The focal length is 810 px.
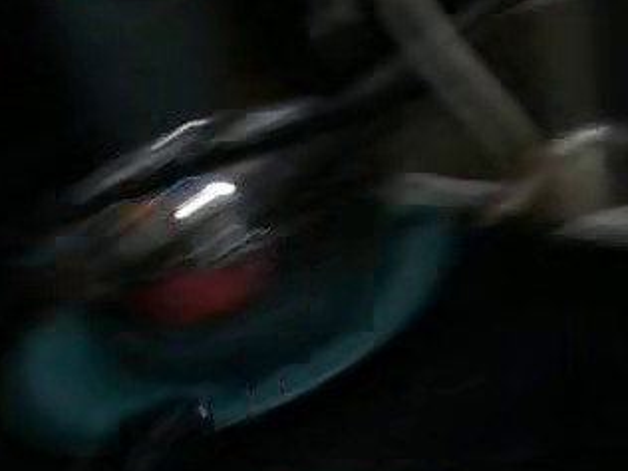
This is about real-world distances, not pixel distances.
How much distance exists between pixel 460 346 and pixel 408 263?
5.6cm

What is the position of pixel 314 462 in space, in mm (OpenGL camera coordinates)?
(1, -86, -306)

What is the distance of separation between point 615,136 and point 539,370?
0.598 m

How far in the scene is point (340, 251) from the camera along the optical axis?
1.172ft

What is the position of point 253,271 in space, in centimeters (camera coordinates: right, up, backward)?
(-2.4, -1.5, -33.3)

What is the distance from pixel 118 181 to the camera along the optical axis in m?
0.403

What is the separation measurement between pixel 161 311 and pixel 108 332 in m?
0.035

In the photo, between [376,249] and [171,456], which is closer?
[171,456]

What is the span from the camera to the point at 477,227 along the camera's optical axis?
41.7 cm

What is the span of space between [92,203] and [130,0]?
0.189 m

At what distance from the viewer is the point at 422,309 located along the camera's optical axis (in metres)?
0.368

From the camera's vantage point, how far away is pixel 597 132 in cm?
85.0

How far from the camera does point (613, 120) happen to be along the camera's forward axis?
84.1cm

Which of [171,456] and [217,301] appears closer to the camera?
[171,456]

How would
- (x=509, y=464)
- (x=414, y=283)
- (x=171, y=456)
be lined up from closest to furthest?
(x=171, y=456), (x=509, y=464), (x=414, y=283)

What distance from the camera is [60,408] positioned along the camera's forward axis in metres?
0.372

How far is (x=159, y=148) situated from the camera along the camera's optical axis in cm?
42.5

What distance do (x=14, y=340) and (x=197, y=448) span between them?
0.408 meters

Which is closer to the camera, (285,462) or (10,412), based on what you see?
(285,462)

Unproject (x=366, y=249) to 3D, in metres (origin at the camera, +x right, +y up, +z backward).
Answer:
(0.024, -0.006, -0.368)

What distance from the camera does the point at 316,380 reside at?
0.330 m

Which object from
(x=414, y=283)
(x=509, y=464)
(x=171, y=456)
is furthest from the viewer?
(x=414, y=283)
